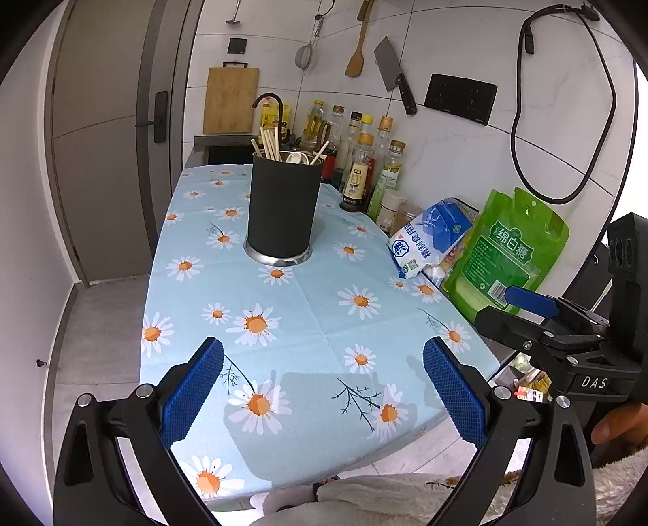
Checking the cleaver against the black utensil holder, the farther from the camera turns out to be the cleaver.
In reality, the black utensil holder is 100mm wide.
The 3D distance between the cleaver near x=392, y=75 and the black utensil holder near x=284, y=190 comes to 497mm.
